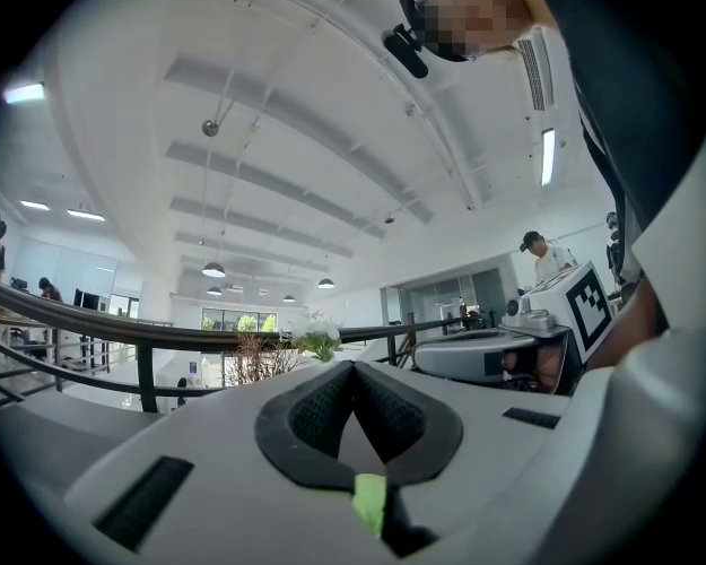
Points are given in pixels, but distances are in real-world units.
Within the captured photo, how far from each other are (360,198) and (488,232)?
3.053m

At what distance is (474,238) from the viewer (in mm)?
3464

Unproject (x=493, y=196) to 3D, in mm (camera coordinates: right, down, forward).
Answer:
(3169, -1942, 2953)

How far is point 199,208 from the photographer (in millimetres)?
2982

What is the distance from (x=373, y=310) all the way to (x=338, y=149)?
4.404 metres

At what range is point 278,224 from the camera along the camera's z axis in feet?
14.177

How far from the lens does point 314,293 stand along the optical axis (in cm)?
689.1

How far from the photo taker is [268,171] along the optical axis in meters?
2.678

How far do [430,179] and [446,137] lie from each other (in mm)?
1071

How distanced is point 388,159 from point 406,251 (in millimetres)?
2777

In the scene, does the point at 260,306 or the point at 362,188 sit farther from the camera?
the point at 260,306

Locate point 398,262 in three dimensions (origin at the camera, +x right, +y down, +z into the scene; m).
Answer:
(1.347, -0.589, 4.959)

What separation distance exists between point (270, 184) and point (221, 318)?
5.397 meters

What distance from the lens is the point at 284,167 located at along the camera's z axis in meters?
2.659

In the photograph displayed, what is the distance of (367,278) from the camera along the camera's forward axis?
18.509 feet

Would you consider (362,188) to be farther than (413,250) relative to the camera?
No

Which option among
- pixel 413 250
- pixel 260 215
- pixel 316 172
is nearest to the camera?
pixel 316 172

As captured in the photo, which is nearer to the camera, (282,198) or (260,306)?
(282,198)

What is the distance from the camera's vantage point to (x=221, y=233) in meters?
3.479

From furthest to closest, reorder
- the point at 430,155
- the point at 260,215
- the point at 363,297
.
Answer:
the point at 363,297
the point at 260,215
the point at 430,155

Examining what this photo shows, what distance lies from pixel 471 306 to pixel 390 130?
506.3 cm

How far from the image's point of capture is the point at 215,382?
5.205 meters

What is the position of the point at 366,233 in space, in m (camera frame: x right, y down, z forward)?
(0.388, -1.407, 4.739)
